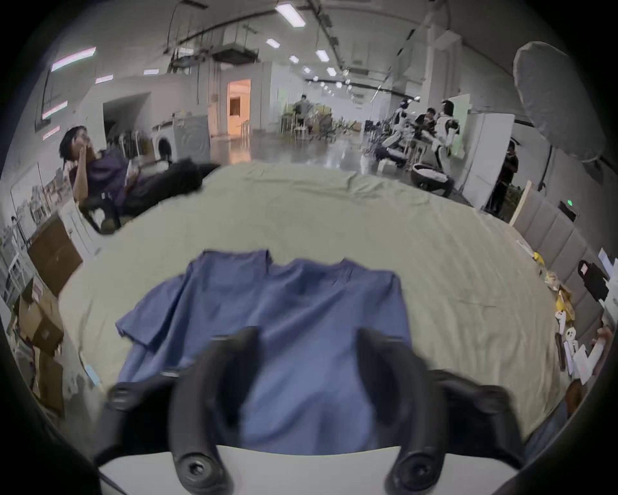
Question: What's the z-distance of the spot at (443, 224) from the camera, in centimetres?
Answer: 56.2

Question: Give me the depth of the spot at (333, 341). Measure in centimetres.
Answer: 22.9

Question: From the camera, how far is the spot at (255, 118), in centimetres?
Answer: 533.0

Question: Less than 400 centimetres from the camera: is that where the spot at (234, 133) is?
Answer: No.

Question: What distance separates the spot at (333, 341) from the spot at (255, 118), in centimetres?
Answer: 726.0

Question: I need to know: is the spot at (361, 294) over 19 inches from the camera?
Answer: No.

